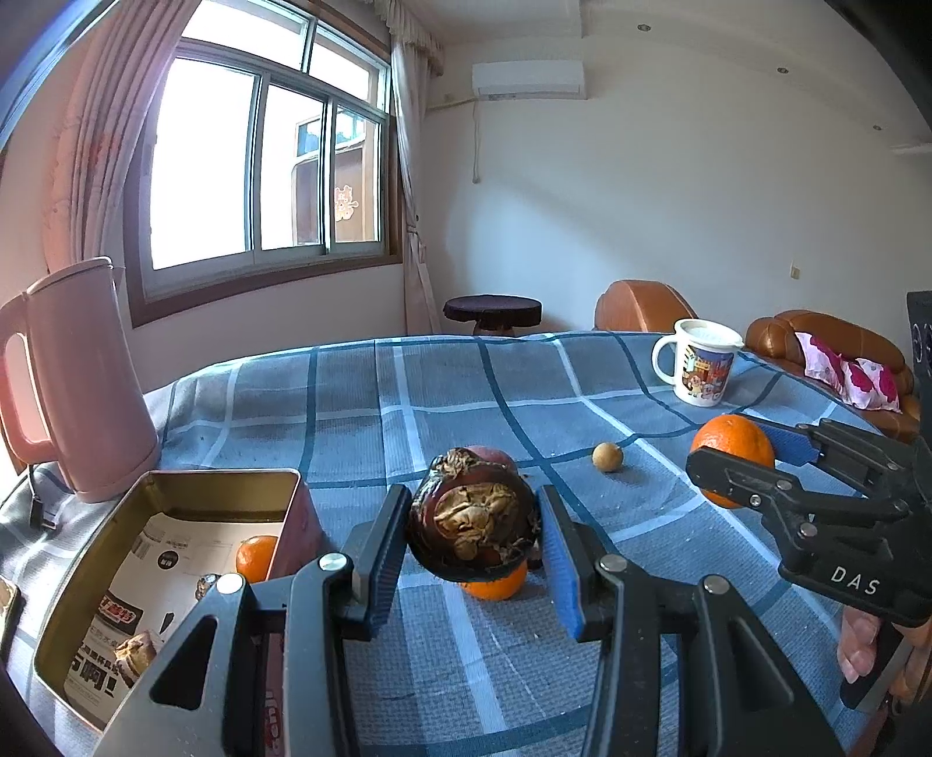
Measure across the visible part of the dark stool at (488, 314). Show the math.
Physical size ≈ 59.5 cm
Opposite edges: (443, 313), (541, 317)
Size in pixels = sqrt((541 - 443)^2 + (317 - 313)^2) = 98 px
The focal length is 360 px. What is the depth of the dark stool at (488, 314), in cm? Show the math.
Depth = focal length * physical size / size in pixels = 360 * 59.5 / 98 = 218.6 cm
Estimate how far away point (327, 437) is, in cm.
33.4
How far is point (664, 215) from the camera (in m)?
1.99
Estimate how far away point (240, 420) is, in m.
0.34
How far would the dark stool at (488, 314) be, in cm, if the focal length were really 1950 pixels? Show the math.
Depth = focal length * physical size / size in pixels = 1950 * 59.5 / 98 = 1183.9 cm
